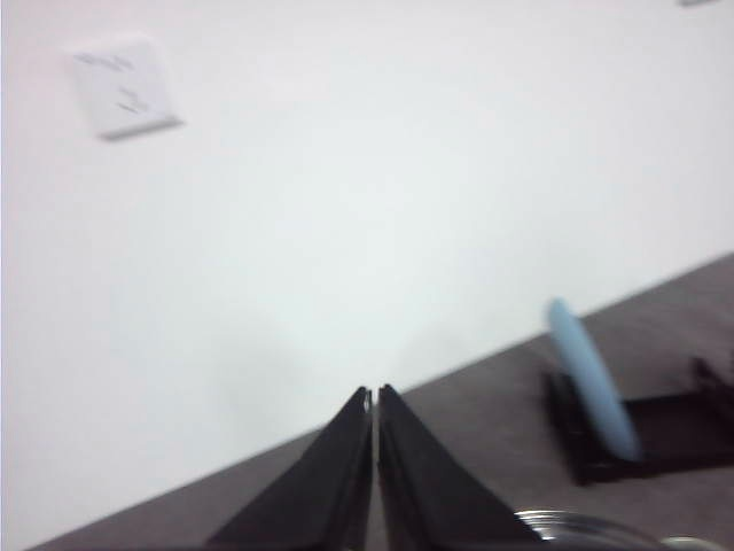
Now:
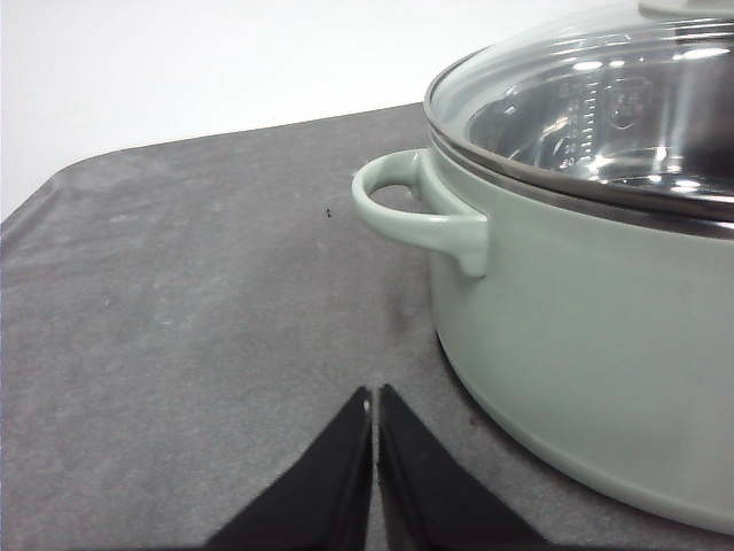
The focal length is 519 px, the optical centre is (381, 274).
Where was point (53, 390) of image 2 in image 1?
out of view
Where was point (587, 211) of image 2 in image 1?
out of view
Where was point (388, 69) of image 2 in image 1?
[280, 411]
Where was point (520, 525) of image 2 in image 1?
on the gripper
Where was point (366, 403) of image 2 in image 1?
on the gripper
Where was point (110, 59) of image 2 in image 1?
[9, 475]
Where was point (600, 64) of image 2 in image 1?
out of view
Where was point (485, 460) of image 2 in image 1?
out of view
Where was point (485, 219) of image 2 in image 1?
out of view
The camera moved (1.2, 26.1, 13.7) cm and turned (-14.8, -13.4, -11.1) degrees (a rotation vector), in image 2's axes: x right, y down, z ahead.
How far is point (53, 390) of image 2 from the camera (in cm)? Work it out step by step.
Match in image 1: out of view, so can't triangulate
Estimated depth ≈ 32.5 cm
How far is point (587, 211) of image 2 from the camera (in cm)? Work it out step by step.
Match in image 1: out of view, so can't triangulate
Estimated depth ≈ 14.4 cm
